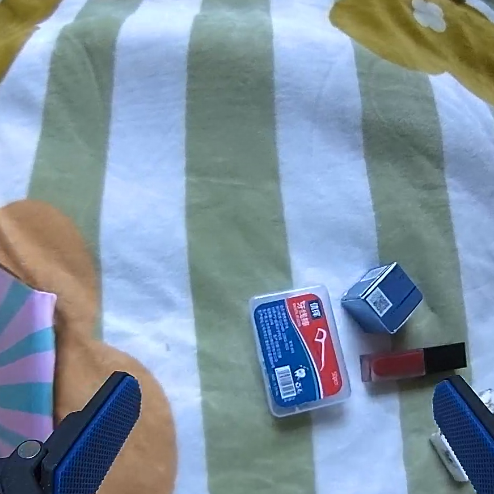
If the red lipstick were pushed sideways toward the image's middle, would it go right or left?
left
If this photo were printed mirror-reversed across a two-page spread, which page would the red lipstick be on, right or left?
left
